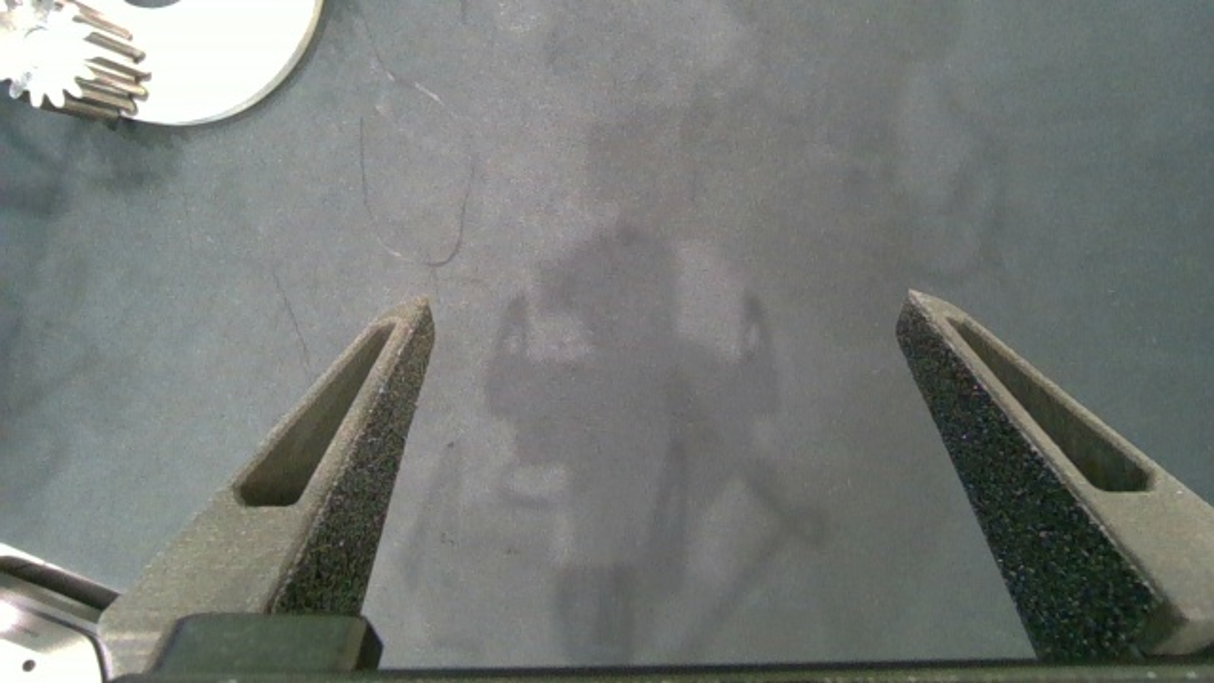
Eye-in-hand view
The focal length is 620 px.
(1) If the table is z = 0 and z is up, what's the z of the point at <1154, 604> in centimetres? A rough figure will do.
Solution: Its height is 21 centimetres.
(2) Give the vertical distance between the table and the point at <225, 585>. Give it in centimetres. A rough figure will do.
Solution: Its height is 21 centimetres.
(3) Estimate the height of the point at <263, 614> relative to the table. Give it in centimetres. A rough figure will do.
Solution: Its height is 21 centimetres.
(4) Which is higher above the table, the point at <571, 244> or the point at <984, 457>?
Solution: It's the point at <984, 457>.
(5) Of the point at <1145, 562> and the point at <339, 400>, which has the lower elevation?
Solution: It's the point at <339, 400>.
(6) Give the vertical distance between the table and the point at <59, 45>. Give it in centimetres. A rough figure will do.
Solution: It's 3 centimetres up.
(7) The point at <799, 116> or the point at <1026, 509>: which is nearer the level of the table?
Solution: The point at <799, 116> is lower.
